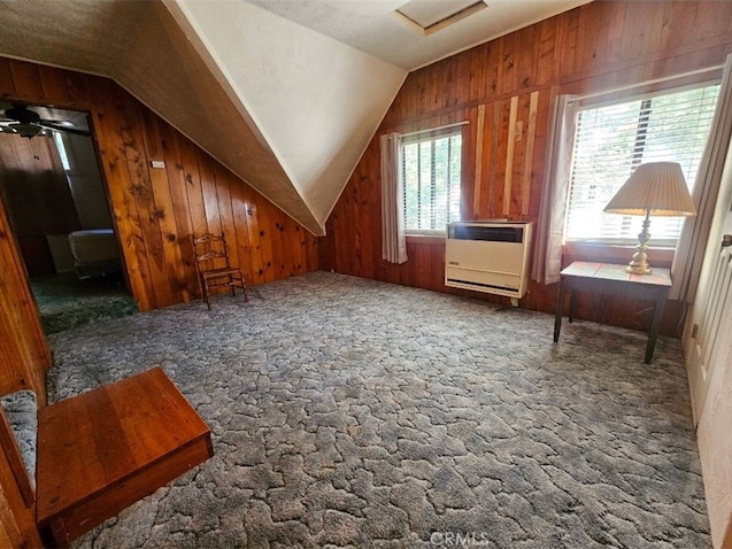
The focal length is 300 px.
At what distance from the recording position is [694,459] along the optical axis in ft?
3.84

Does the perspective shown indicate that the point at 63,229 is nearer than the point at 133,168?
No

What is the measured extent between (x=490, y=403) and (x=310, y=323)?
1.62m

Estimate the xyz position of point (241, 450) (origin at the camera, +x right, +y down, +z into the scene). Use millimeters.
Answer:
(-536, 761, 1298)

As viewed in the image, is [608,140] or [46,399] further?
[608,140]

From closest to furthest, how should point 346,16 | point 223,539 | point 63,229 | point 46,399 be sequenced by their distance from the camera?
point 223,539 < point 46,399 < point 346,16 < point 63,229

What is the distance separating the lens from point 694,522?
37.4 inches

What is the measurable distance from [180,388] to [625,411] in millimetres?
2358

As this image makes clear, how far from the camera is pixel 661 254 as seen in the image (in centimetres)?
211

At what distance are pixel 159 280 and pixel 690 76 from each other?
4615mm

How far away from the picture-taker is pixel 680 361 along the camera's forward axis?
1849 mm

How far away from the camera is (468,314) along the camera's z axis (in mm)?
2762

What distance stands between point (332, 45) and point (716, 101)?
8.35 feet

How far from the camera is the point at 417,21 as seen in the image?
2357 mm

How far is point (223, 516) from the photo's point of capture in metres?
1.02

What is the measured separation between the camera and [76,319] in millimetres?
2692

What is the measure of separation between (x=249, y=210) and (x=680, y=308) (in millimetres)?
4208

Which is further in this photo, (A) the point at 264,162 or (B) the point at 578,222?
(A) the point at 264,162

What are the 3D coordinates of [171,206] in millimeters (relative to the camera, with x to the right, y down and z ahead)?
(-2082, -732, 3222)

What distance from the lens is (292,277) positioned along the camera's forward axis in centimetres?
442

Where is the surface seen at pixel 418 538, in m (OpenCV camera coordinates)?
(0.16, 0.82, 0.93)

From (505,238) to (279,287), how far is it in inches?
106

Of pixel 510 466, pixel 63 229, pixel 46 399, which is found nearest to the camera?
pixel 510 466
